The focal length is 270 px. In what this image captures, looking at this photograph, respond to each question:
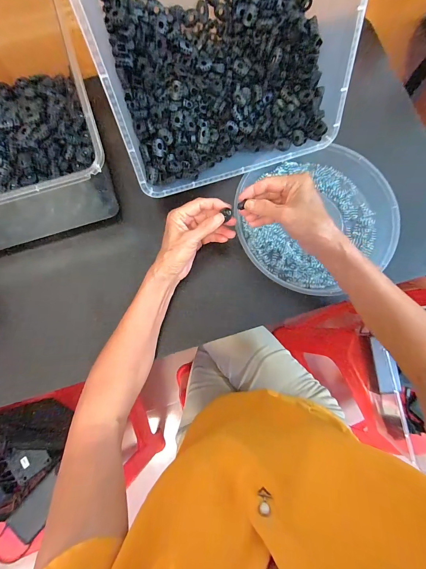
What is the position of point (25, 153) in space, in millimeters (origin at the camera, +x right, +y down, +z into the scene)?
(-241, -168, 348)

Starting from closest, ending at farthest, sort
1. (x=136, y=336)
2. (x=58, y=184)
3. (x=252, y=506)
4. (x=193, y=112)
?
1. (x=252, y=506)
2. (x=58, y=184)
3. (x=136, y=336)
4. (x=193, y=112)

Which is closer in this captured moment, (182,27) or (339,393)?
(182,27)

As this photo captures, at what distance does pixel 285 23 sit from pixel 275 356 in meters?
0.515

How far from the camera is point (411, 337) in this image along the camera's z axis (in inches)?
11.99

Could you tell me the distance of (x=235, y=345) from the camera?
540 millimetres

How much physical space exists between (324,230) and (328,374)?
1.034 meters

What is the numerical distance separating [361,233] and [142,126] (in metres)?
0.354

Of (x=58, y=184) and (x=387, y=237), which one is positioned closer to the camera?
(x=58, y=184)

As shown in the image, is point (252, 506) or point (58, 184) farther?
point (58, 184)

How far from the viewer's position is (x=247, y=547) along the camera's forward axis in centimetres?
19.7

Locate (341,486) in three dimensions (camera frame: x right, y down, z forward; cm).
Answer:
(10.6, 16.7, 22.4)

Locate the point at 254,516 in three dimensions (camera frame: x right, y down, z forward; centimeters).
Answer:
(3.3, 18.4, 21.5)

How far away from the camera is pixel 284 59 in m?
0.368

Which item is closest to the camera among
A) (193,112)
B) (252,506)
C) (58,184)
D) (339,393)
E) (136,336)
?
(252,506)

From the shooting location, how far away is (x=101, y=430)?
0.996 ft

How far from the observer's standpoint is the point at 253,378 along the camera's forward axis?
1.717ft

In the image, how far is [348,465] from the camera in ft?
0.798

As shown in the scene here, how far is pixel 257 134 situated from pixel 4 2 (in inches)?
14.69

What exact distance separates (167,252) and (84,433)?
229 mm

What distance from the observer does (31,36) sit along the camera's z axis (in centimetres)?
40.0

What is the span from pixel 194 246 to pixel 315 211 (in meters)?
0.151

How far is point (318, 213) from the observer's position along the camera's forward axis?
0.994 ft
